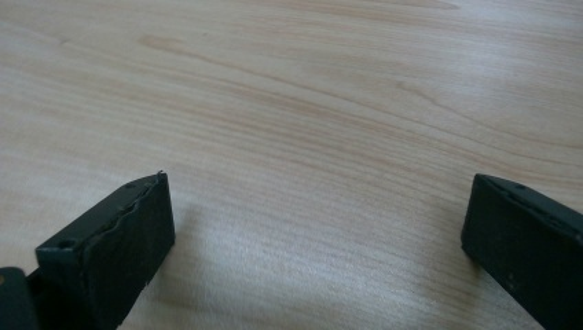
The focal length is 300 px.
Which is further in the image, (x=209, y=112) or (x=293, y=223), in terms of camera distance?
(x=209, y=112)

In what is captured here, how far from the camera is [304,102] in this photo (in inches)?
4.78

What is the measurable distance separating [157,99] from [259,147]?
0.049 metres

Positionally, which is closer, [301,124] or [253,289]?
[253,289]

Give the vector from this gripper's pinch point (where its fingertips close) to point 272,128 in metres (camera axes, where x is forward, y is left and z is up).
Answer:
(0.003, 0.016, 0.021)

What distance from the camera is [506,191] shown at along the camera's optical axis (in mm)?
71

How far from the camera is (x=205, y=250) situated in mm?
95

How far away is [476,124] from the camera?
0.116 m

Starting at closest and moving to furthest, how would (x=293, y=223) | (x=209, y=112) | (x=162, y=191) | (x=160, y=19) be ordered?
1. (x=162, y=191)
2. (x=293, y=223)
3. (x=209, y=112)
4. (x=160, y=19)

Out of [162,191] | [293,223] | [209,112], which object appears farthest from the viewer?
[209,112]

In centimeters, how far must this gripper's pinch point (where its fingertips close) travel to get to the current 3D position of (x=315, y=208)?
1.4

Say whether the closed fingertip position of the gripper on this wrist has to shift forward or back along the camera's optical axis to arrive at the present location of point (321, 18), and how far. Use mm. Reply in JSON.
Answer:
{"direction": "forward", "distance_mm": 32}

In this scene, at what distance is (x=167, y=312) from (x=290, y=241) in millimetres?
42

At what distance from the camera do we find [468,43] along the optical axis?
0.447ft

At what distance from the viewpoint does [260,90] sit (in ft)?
0.408

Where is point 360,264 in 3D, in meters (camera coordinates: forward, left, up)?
(0.093, -0.022, -0.031)

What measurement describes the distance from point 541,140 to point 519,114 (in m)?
0.013

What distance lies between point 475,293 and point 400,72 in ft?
0.290

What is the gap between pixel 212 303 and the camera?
88mm

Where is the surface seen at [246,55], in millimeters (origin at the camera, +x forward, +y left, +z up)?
(133, 20, 49)

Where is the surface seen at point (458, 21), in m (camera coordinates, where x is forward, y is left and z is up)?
(0.143, -0.081, 0.069)

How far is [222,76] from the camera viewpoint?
128 millimetres

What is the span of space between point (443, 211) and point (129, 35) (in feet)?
0.505

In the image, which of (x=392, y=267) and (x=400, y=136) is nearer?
(x=392, y=267)

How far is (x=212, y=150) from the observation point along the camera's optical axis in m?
0.111

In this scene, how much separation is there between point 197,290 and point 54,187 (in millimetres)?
65

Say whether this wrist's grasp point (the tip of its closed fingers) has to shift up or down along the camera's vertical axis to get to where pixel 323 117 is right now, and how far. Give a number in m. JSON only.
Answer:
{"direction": "up", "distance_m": 0.025}
